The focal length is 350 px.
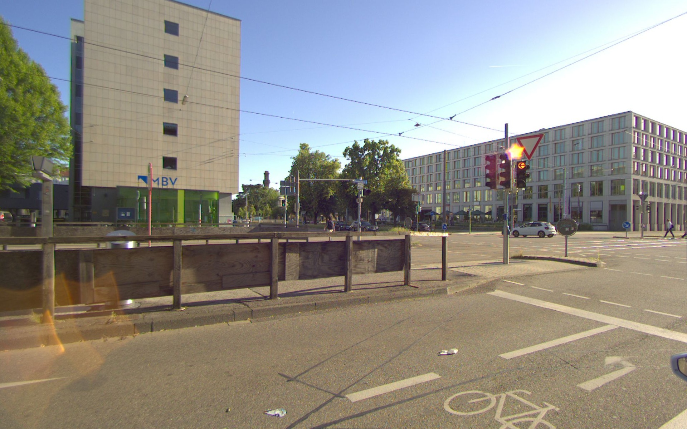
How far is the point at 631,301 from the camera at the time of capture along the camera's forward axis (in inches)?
257

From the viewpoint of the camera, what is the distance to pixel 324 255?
6.31m

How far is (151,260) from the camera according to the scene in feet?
16.1

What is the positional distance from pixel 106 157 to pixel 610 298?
38.7 metres

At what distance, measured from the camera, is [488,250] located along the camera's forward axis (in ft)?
53.2

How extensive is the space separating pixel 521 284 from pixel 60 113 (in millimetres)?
36451

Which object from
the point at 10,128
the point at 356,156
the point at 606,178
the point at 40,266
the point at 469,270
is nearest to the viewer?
the point at 40,266

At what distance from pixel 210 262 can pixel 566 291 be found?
6.85 m

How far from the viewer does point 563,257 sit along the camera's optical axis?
12.3 metres

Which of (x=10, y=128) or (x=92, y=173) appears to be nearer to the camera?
(x=10, y=128)

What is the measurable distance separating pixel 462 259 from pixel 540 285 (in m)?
4.39

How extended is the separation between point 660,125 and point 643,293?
96.8m

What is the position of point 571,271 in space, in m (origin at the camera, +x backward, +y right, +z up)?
(-9.64, 6.17, -1.44)

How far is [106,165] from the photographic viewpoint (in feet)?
109

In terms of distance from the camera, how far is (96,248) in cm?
460

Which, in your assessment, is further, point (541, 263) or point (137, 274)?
point (541, 263)

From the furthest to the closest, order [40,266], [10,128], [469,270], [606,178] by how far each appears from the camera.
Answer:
1. [606,178]
2. [10,128]
3. [469,270]
4. [40,266]

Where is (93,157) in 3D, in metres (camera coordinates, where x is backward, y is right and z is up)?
(-32.58, -23.37, 5.31)

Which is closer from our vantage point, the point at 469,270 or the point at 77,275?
the point at 77,275

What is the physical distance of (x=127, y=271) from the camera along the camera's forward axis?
4784mm

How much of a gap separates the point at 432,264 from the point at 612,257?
821 cm

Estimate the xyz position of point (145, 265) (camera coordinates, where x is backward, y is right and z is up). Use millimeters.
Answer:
(-4892, -2785, -639)

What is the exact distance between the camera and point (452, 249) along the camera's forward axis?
16.5m
